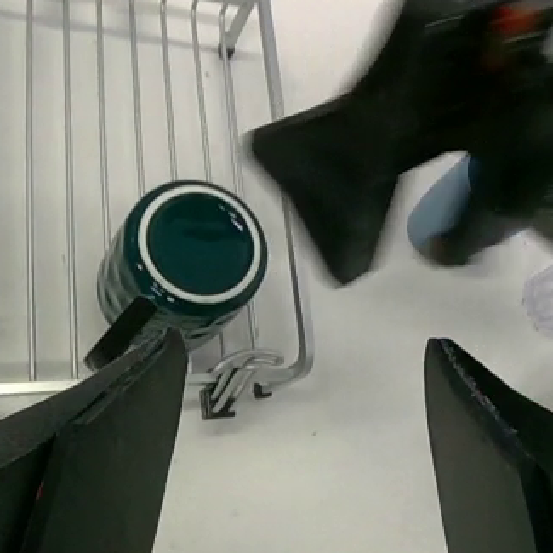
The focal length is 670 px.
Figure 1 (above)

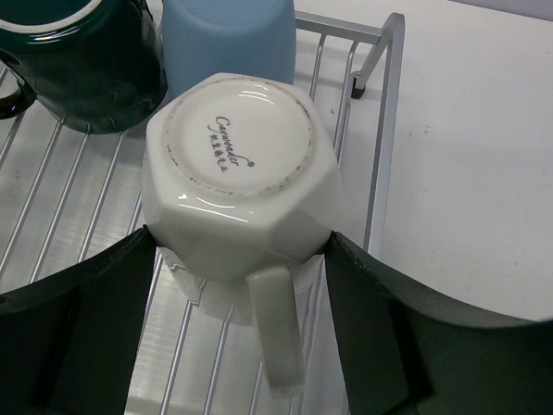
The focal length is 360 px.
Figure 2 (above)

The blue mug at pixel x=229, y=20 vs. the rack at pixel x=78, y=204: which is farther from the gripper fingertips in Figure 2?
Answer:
The rack
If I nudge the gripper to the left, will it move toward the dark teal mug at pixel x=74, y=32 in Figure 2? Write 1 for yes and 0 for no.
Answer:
1
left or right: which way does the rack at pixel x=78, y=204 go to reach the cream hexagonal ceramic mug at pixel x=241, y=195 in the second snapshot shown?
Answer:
Right
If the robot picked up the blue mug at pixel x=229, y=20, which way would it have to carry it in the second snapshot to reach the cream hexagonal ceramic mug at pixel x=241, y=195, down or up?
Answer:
Down
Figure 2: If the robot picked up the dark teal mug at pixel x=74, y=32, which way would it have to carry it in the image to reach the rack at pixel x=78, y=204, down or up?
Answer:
Down
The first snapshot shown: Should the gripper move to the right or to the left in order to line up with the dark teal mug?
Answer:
Left
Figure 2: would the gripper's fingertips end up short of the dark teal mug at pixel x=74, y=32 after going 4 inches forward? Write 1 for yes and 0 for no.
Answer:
0
